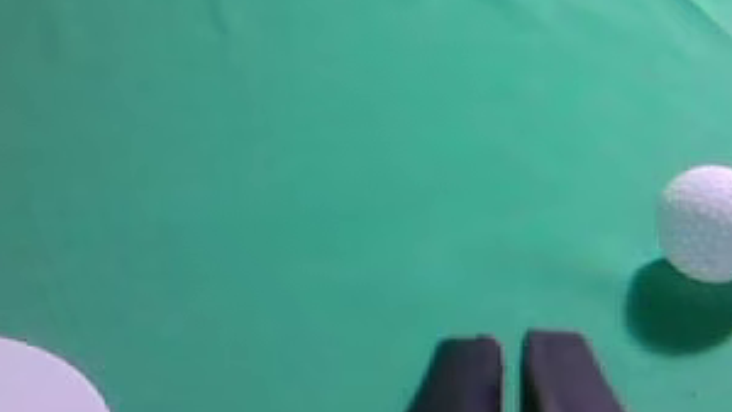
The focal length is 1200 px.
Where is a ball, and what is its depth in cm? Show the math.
Position in the image: (716, 213)
Endpoints: (716, 166), (716, 281)
Size in pixels = 281 - 166 = 115 px
Actual size ~ 3.9 cm
Depth = focal length * actual size / size in pixels = 1200 * 3.9 / 115 = 40.7 cm
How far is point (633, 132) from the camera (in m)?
0.50
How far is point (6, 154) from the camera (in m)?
0.51
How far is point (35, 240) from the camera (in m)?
0.46
